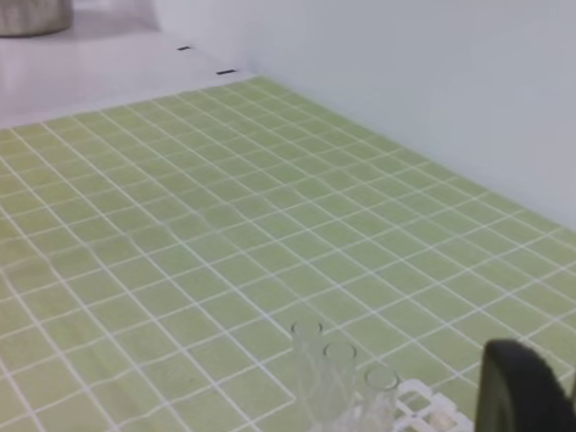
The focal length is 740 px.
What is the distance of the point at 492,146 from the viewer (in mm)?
835

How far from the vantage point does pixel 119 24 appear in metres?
1.45

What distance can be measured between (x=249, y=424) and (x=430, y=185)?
436mm

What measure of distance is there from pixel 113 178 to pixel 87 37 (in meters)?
0.62

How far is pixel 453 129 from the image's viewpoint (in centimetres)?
87.5

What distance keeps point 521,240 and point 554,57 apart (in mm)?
183

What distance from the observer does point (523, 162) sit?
80.7 cm

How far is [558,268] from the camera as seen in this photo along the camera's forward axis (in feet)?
2.31

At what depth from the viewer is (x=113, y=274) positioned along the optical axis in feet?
2.16

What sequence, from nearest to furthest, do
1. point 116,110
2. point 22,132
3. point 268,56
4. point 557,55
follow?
point 557,55 < point 22,132 < point 116,110 < point 268,56

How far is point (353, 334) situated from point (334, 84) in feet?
1.70

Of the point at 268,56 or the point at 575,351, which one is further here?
the point at 268,56

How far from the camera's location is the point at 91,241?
0.70m

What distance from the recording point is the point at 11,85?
1105mm

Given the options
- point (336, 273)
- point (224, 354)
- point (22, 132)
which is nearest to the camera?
point (224, 354)

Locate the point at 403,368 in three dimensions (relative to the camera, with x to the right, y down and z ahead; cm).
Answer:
(8.8, 11.6, 56.3)

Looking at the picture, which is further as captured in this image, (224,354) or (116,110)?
(116,110)

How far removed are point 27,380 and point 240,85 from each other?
2.242 feet

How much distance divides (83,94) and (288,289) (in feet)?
1.91

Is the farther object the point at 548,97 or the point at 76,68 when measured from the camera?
the point at 76,68

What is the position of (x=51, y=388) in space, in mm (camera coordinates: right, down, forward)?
(-168, 123, 525)

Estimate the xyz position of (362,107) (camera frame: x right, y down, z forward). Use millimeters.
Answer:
(100, -145, 999)

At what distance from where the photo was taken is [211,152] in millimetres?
904
